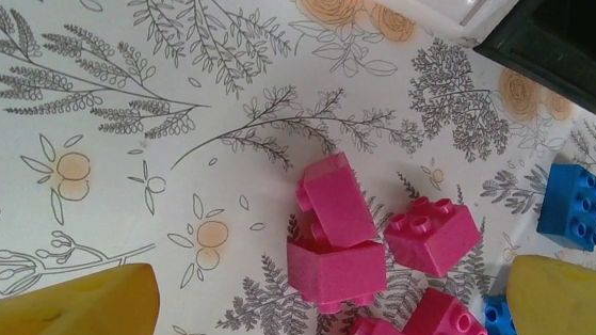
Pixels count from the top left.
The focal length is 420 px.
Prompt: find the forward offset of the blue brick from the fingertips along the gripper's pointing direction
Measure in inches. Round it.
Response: Approx. 6 inches.

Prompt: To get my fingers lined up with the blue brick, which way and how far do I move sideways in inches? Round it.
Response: Something like 6 inches to the right.

